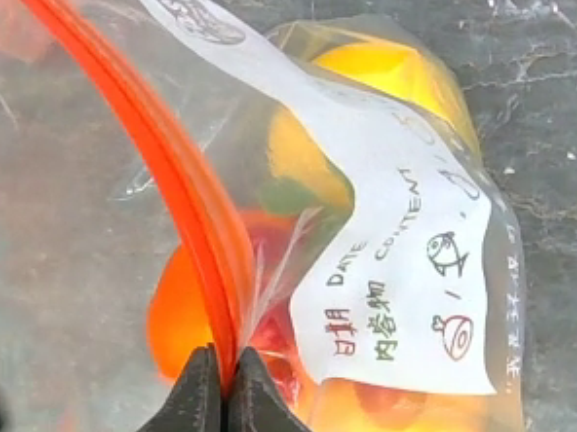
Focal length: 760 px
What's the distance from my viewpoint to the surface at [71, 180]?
0.385 meters.
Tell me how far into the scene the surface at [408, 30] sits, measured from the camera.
0.362 meters.
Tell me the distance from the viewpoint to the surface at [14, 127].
0.393 meters.
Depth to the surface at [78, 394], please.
0.373 meters.
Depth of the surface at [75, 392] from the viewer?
0.374 meters.
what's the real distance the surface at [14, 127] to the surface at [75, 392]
0.142 meters.
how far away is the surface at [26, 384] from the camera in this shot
0.379 meters.
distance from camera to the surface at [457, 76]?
0.355 meters.
